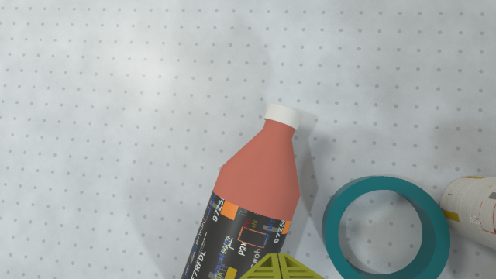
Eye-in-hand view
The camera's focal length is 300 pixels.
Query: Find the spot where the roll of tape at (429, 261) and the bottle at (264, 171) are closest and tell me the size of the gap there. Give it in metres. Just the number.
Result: 0.028
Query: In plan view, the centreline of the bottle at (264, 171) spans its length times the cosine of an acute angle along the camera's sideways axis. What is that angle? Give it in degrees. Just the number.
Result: 70
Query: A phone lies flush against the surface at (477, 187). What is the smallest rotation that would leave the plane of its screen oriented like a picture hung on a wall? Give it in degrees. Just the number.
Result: 0
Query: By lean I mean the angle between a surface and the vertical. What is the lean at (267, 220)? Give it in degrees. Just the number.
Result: 61
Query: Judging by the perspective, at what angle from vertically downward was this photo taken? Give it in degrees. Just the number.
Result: 9
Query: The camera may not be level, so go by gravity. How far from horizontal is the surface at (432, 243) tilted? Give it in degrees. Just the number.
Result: 88
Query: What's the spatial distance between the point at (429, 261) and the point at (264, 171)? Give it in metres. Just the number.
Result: 0.154
